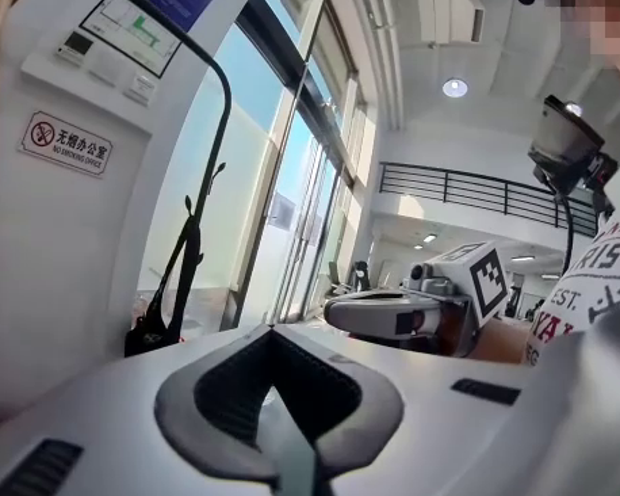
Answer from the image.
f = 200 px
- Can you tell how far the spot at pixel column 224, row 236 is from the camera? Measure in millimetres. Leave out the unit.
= 1366
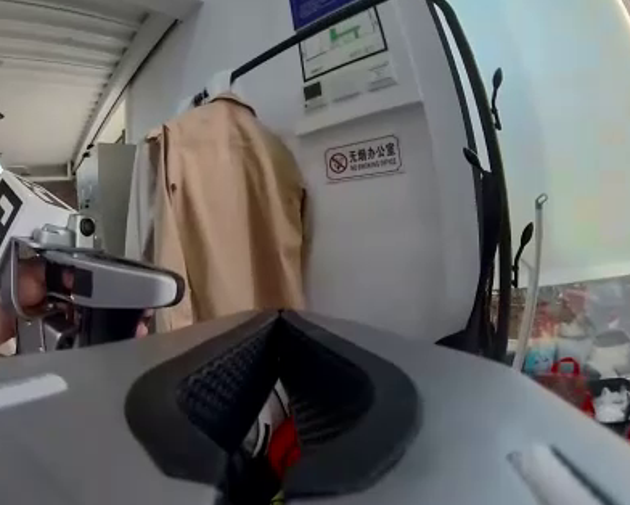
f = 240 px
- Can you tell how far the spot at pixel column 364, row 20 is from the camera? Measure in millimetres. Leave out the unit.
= 537
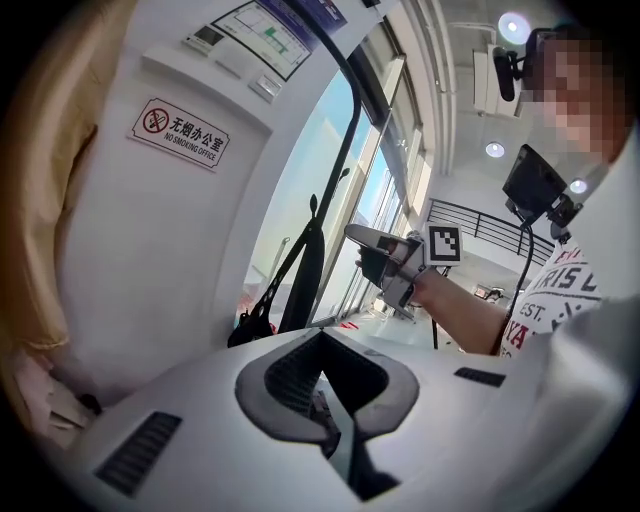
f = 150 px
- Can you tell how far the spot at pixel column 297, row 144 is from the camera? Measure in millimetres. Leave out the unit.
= 840
